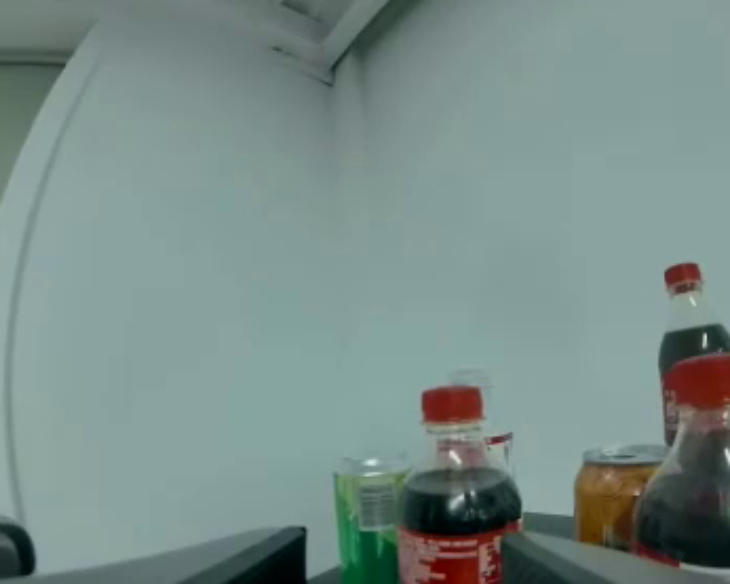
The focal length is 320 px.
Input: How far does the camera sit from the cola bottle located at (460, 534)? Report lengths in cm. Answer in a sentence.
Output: The range from the camera to the cola bottle located at (460, 534) is 10.4 cm.
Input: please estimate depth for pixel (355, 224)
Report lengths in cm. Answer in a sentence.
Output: Relative to the camera, pixel (355, 224) sits at a depth of 113.9 cm.
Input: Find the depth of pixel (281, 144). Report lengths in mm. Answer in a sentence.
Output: Pixel (281, 144) lies at roughly 1194 mm from the camera.
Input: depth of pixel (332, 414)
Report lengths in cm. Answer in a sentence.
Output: From the viewpoint of this photo, pixel (332, 414) is 93.2 cm away.
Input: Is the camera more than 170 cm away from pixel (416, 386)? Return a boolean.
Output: false
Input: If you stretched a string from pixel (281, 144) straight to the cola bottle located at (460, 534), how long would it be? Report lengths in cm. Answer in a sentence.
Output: The cola bottle located at (460, 534) lies at a distance from pixel (281, 144) of about 132.2 cm.
